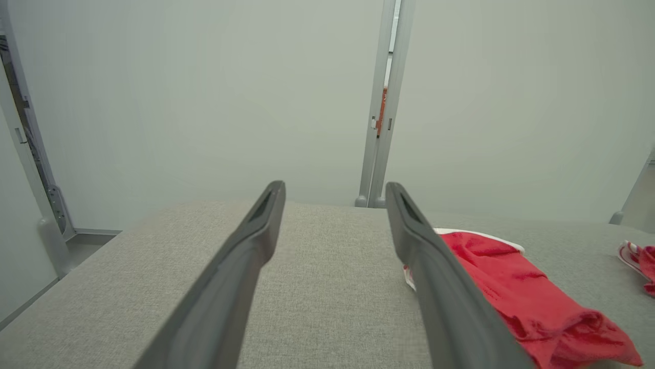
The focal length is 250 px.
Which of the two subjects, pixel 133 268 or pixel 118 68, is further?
pixel 118 68

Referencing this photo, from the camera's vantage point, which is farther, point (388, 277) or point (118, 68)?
point (118, 68)

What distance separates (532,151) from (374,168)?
0.510 meters

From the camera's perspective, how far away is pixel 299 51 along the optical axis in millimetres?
663

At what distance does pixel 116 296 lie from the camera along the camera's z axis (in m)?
0.268

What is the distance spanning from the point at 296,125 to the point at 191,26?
0.369 m

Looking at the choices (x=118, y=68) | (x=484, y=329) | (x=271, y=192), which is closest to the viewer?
(x=484, y=329)

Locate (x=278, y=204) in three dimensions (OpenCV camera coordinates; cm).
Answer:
(-1.8, 1.0, 9.4)

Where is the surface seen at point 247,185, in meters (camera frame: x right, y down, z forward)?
(-0.253, 0.030, 0.802)

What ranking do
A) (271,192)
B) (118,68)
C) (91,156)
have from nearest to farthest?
(271,192), (118,68), (91,156)

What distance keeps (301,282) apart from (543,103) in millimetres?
874

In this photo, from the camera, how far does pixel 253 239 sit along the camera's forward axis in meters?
0.076

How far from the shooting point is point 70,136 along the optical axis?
28.26 inches

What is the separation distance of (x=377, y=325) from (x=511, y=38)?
0.806 meters

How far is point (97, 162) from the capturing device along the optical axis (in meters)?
0.754

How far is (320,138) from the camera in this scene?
29.72 inches

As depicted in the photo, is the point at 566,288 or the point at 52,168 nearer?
the point at 566,288

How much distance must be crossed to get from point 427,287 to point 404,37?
73.1 cm

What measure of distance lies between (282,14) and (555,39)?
2.474 feet

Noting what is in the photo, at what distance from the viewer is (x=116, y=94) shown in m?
0.683

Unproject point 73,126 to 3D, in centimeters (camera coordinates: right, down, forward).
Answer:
(-75.5, -15.0, 70.8)

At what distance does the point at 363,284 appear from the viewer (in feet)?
0.981

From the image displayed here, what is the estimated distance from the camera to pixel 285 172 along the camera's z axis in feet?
2.594
